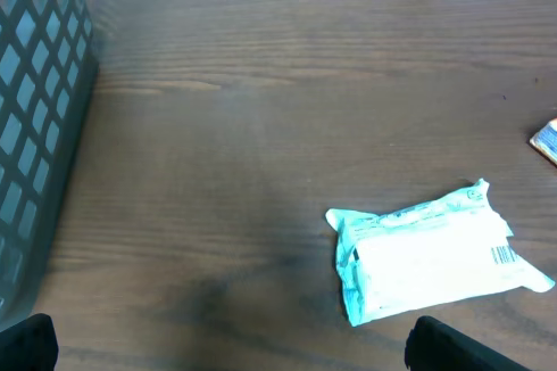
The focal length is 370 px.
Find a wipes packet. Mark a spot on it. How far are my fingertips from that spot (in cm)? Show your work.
Where the fingertips would meet: at (225, 336), depth ≈ 9.5 cm
Wipes packet: at (426, 255), depth ≈ 23.8 cm
Ahead = object depth − fingertip depth = 23.8 − 9.5 = 14.3 cm
Right of the fingertips ≈ 12.9 cm
Down from the fingertips ≈ -0.1 cm
Distance = √(ahead² + right² + down²) = √(14.3² + 12.9² + (-0.1)²) = 19.3 cm
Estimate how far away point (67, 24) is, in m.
0.30
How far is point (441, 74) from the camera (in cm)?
34.4
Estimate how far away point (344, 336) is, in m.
0.24
